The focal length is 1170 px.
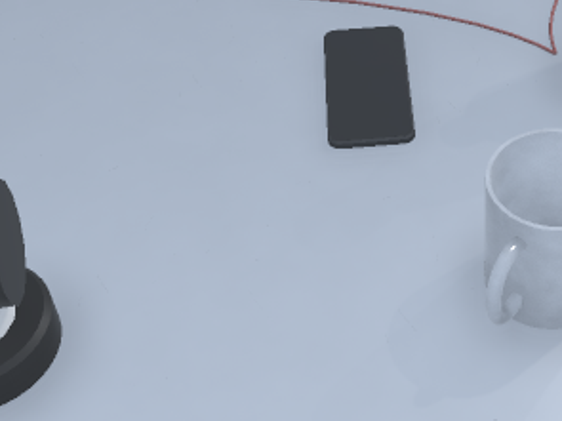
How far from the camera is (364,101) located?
0.941m

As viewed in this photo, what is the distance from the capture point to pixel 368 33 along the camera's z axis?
1000 millimetres

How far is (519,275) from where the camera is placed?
75.0 centimetres

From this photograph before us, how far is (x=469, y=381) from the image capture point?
76.0cm
